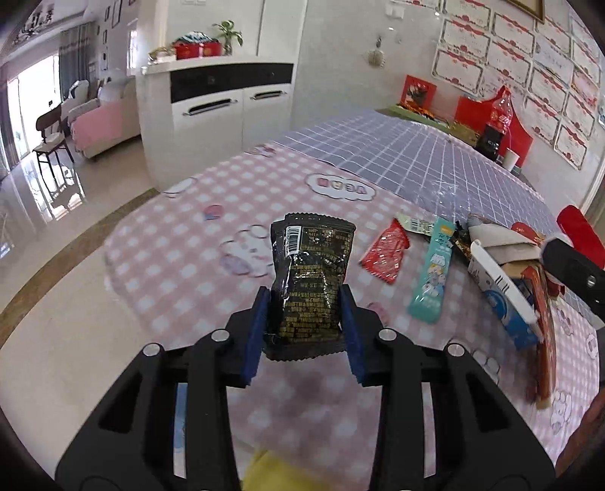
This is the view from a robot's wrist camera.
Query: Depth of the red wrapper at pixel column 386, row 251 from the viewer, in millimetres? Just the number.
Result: 229
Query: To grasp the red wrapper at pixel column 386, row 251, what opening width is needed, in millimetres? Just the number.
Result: 35
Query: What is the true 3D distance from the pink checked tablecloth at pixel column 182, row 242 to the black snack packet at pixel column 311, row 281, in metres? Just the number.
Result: 0.145
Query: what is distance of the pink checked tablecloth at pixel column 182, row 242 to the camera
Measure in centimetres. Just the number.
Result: 20.1
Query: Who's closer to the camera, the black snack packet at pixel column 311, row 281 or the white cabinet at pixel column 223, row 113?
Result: black snack packet
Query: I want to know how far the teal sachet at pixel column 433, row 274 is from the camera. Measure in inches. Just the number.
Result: 7.8
